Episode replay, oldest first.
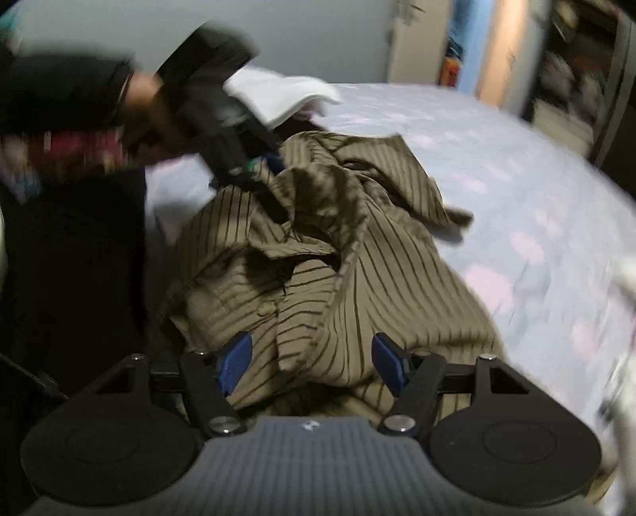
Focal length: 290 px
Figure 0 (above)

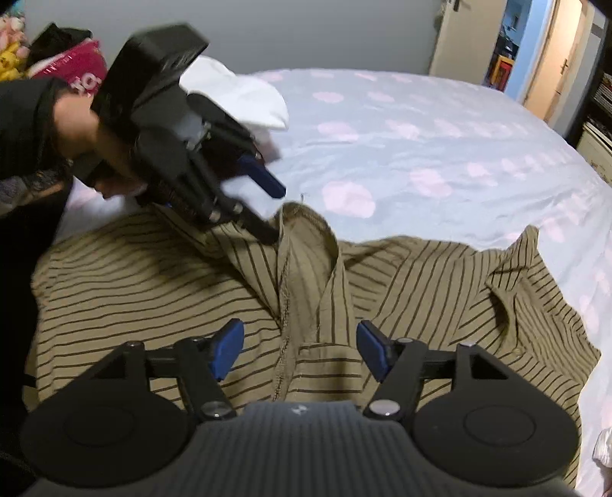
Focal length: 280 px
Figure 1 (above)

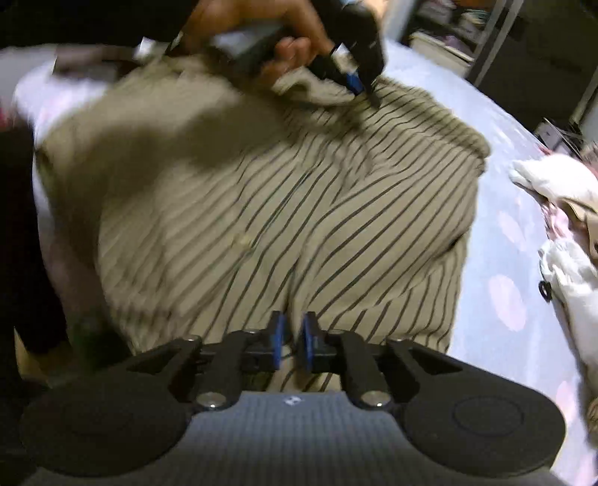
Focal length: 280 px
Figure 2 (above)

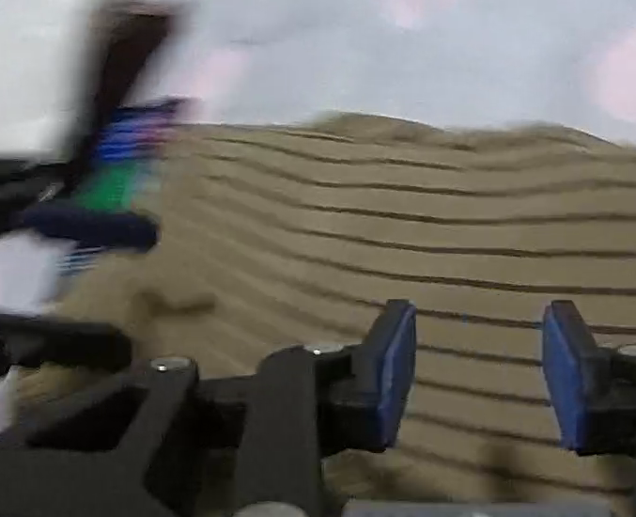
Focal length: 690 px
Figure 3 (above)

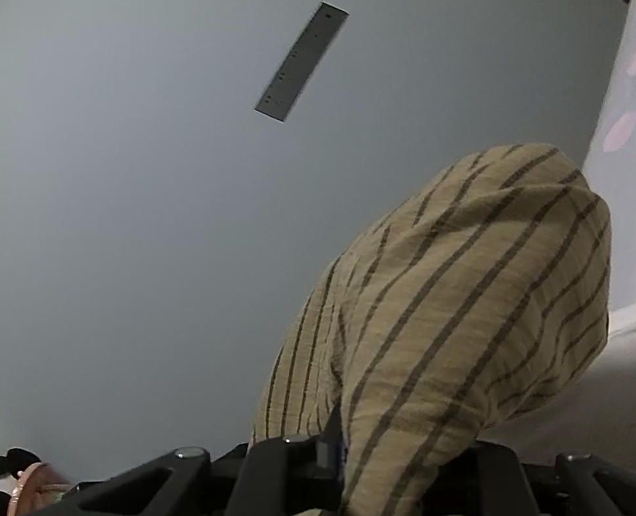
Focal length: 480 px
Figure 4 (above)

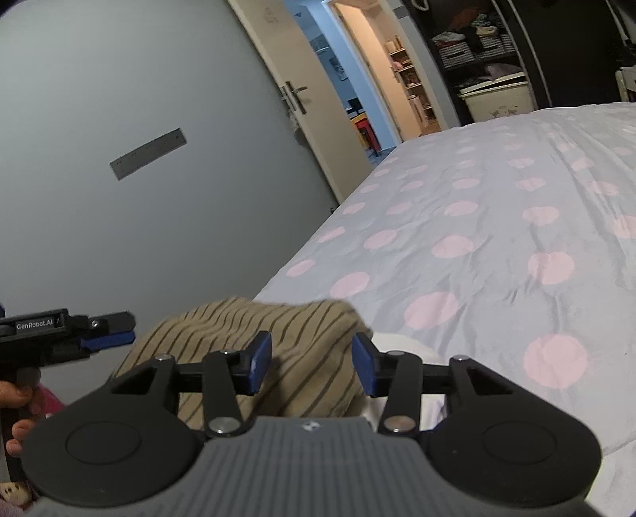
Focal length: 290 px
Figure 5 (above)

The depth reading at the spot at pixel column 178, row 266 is 129.0 centimeters.
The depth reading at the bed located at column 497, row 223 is 45.3 centimeters.
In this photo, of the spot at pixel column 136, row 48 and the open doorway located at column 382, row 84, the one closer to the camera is the spot at pixel column 136, row 48.
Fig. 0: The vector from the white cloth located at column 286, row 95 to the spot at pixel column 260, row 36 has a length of 137.5 centimeters.
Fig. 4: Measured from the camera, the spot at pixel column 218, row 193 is 136.6 centimeters away.
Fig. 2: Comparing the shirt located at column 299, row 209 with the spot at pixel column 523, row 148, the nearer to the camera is the shirt located at column 299, row 209.
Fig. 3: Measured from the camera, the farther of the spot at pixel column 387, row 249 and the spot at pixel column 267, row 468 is the spot at pixel column 387, row 249.
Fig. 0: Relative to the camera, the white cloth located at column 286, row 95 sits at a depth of 43.5 centimeters.
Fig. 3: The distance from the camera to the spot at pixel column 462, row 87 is 35.2 centimeters.
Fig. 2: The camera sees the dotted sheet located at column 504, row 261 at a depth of 27.0 centimeters.
